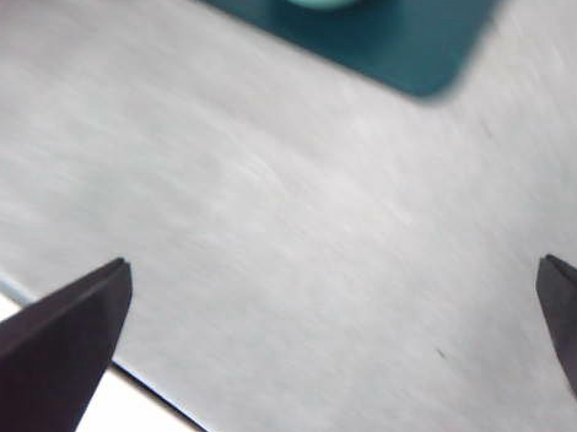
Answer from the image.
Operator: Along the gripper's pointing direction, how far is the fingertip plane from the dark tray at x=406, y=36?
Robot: 31.9 cm
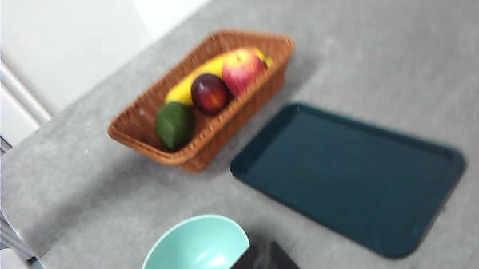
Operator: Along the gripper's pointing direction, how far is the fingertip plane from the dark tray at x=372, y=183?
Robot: 29.1 cm
